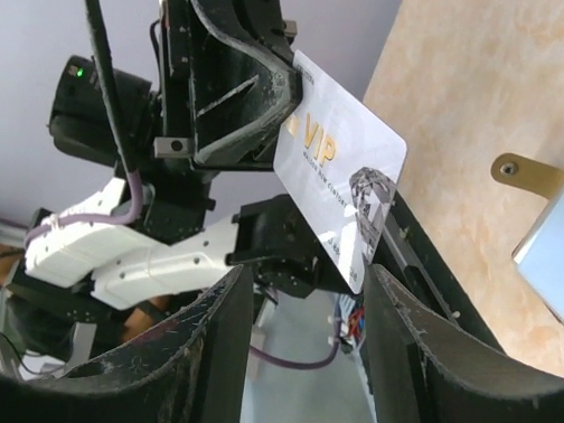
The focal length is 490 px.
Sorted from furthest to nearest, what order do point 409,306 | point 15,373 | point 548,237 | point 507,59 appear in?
1. point 15,373
2. point 507,59
3. point 548,237
4. point 409,306

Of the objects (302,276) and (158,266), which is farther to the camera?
(158,266)

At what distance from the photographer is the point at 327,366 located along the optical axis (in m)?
0.581

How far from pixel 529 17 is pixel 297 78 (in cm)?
27.9

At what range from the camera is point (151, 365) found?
0.248 feet

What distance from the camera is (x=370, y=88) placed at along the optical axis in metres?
0.663

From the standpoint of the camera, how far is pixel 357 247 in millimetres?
153

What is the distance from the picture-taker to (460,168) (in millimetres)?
411

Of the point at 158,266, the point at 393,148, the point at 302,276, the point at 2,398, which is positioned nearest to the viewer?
the point at 2,398

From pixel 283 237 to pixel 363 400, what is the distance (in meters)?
0.184

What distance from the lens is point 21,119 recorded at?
28.04 inches

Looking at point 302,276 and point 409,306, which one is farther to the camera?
point 302,276

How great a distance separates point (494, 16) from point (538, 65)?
0.094 metres

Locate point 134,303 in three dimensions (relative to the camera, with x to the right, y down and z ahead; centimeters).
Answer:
(-16.6, 10.5, 56.5)

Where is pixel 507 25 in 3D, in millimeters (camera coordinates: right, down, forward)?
(189, -156, 387)

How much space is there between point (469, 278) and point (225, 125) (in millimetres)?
233

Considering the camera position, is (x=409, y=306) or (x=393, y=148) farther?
(x=393, y=148)

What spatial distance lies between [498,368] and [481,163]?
1.126 feet

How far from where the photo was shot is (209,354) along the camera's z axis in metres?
0.084

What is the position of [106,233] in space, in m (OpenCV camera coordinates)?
(-0.151, 0.019, 0.433)

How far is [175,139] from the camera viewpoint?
0.251 meters

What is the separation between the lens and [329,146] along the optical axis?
0.562 ft

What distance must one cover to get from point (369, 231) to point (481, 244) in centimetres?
24.8
